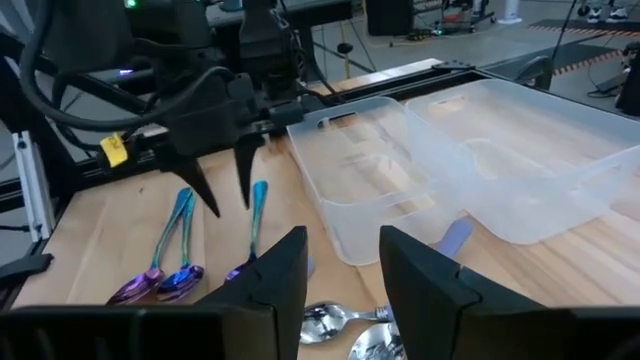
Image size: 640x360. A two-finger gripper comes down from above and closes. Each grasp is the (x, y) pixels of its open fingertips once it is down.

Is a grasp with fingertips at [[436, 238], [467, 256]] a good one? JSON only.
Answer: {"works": true}

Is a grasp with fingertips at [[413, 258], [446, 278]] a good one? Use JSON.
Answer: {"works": false, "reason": "misses"}

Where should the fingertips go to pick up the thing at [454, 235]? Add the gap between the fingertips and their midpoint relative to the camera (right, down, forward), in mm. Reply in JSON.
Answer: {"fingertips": [[434, 235], [474, 256]], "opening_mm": 41, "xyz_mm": [128, 60, 302]}

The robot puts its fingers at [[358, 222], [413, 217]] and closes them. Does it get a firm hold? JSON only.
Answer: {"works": false, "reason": "slips"}

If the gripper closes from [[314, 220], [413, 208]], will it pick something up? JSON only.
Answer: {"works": true}

